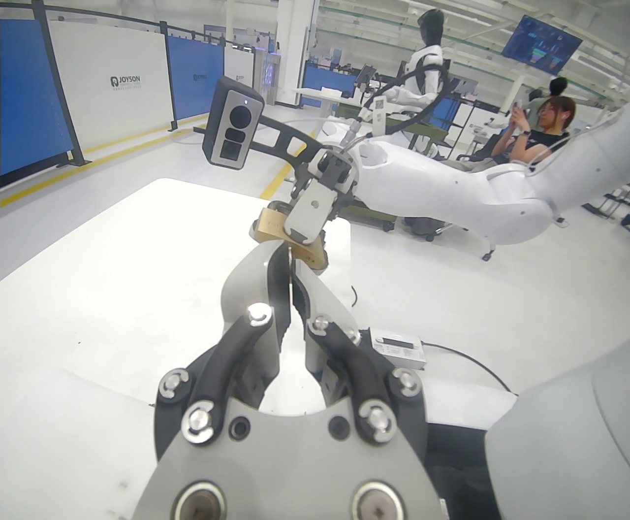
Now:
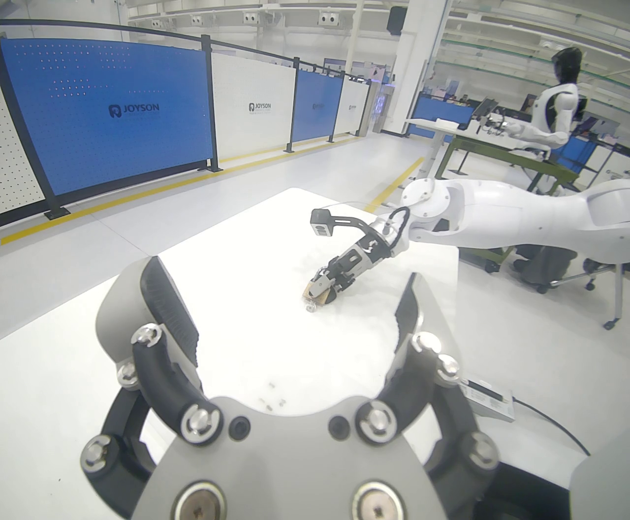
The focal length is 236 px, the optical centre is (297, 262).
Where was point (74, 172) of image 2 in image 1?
out of view
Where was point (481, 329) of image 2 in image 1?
[387, 285]
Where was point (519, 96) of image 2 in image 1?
[395, 63]
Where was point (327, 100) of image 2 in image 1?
[209, 70]
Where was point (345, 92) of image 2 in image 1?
[229, 61]
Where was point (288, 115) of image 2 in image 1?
[165, 89]
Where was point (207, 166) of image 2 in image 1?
[69, 160]
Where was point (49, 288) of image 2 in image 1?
out of view
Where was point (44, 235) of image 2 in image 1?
out of view
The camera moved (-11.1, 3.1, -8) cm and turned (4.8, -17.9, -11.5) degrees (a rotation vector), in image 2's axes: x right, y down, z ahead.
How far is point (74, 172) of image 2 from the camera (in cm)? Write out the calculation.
Match in image 1: out of view, so can't triangulate
Depth: about 156.3 cm
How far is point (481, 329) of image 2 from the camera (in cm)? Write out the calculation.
Match in image 1: (387, 285)
Lens distortion: too large to triangulate
Depth: about 126.4 cm
